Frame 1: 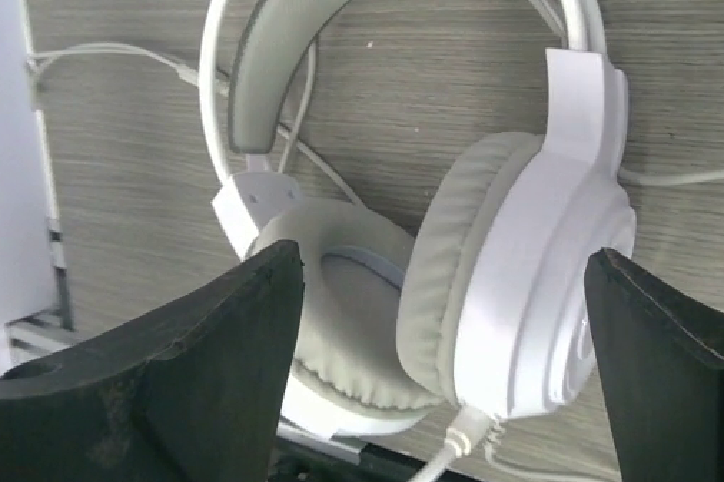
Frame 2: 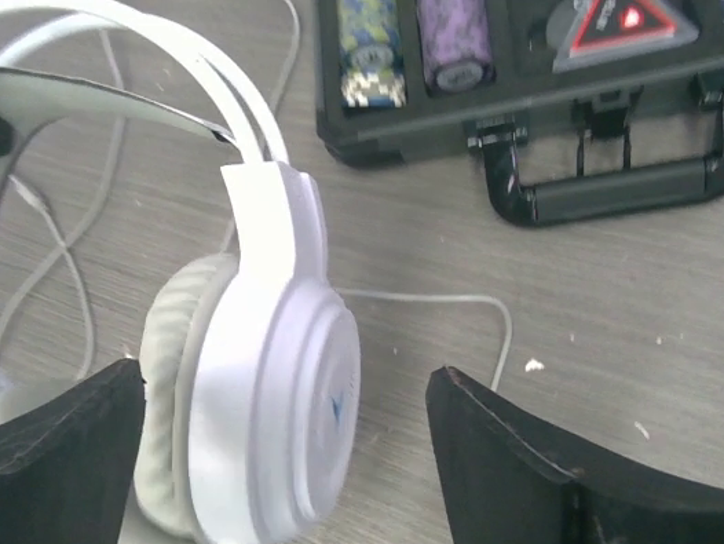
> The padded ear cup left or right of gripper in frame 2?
left
